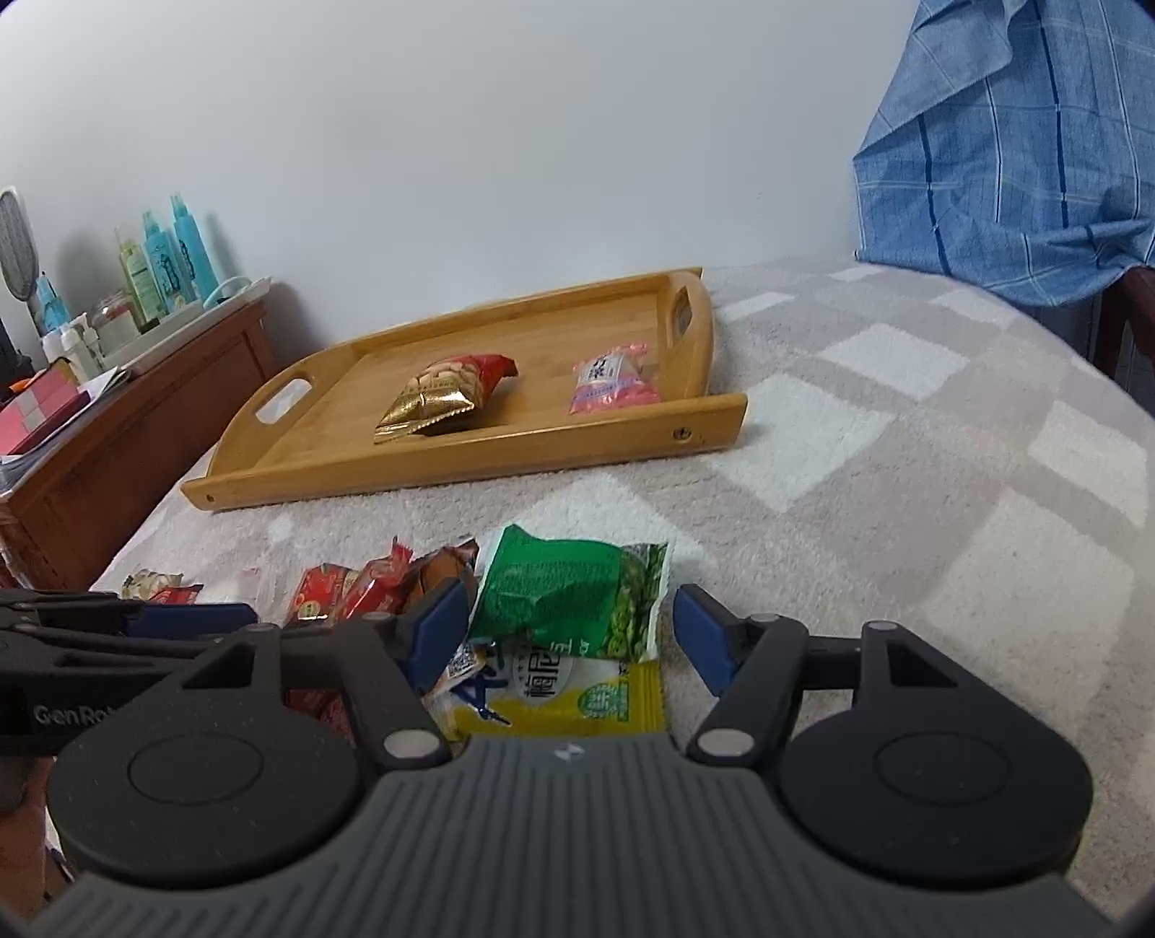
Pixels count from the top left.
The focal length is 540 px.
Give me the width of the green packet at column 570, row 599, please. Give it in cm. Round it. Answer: 4
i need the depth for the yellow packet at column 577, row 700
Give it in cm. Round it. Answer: 15
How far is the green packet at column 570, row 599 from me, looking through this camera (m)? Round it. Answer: 0.16
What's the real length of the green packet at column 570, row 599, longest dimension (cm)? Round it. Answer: 5
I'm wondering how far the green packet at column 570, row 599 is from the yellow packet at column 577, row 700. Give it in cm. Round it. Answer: 3
